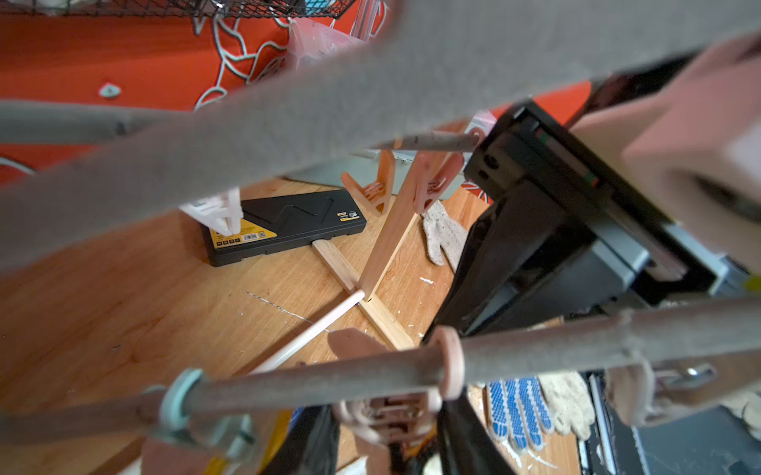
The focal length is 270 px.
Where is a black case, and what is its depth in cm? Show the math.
Location: (283, 222)
Endpoints: (276, 196), (289, 249)
Size in pixels = sqrt((289 - 276)^2 + (249 - 196)^2) = 55 px
Actual size: about 9.1 cm
Depth = focal length * actual size / size in pixels = 270 * 9.1 / 55 = 44.7 cm
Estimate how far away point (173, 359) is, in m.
0.281
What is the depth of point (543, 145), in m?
0.105
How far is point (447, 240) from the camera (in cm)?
57.6
